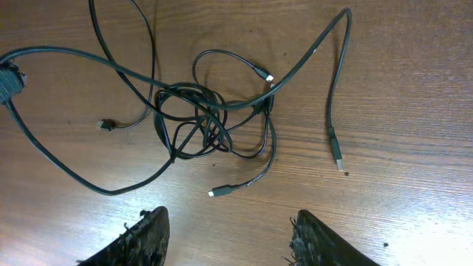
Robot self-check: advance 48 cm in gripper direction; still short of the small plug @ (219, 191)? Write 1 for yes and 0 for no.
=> 0
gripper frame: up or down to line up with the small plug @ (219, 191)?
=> down
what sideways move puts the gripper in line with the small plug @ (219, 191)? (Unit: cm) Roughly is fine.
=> left 2 cm
